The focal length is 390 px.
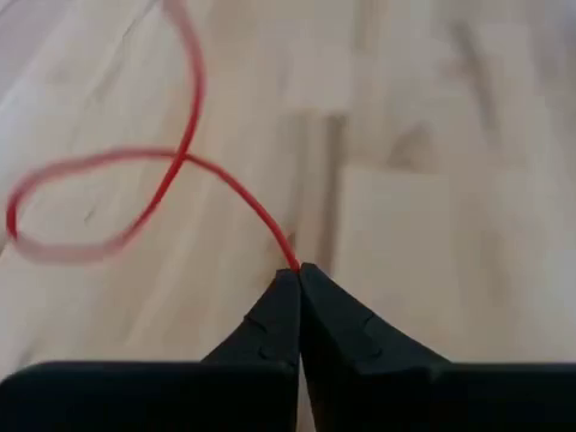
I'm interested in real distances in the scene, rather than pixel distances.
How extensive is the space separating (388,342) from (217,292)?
9.1 cm

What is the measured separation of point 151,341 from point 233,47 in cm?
16.7

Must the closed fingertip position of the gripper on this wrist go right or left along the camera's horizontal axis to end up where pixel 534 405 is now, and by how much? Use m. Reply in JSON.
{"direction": "right", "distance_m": 0.021}

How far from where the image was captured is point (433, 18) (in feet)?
0.799

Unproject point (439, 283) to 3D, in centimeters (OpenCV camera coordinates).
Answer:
(5.8, 2.6, 15.2)

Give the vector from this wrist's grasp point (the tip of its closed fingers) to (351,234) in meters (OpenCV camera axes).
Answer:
(0.023, -0.013, 0.051)

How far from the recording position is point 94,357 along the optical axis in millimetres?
129

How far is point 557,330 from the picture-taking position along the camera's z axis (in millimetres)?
145

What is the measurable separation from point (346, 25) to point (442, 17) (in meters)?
0.061

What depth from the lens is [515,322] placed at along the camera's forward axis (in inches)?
5.75

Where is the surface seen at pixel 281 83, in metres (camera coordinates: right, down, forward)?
(-0.004, -0.070, 0.207)

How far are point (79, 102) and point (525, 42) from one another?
0.823 ft

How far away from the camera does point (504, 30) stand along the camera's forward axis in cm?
24.0

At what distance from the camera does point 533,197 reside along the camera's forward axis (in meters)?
0.176

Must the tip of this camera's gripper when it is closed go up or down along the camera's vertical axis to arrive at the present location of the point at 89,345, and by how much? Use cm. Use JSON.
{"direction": "down", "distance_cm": 2.5}

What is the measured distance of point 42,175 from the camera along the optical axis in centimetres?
16.7

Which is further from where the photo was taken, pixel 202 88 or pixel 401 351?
pixel 202 88

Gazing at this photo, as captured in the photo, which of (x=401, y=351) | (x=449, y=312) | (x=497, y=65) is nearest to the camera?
(x=401, y=351)

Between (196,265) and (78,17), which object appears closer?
(196,265)

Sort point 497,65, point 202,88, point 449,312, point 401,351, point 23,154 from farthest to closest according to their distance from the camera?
1. point 497,65
2. point 202,88
3. point 23,154
4. point 449,312
5. point 401,351

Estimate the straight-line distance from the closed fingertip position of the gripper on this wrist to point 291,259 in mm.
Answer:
43

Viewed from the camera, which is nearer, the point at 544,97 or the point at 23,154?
the point at 23,154

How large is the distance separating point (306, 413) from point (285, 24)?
210 millimetres

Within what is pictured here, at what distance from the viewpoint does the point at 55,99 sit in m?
0.193

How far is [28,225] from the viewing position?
0.505 feet

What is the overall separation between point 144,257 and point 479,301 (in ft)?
0.423

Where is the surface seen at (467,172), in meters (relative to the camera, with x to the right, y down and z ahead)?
(0.081, -0.020, 0.182)
